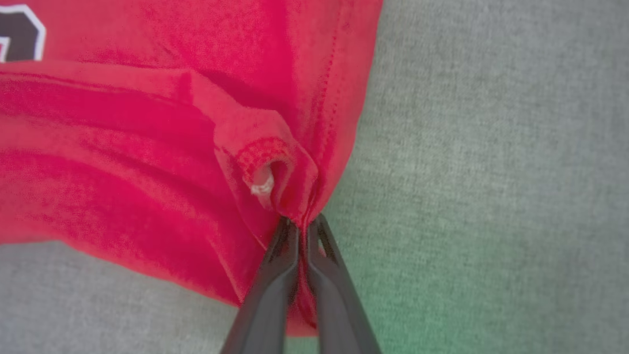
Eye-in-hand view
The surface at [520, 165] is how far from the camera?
11.0 cm.
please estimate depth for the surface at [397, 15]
11.7 cm.
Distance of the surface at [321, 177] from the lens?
10.1 cm.
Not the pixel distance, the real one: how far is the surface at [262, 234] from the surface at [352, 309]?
4.9 cm.
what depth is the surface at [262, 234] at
10.2 cm.
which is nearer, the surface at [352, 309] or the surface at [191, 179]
The surface at [352, 309].
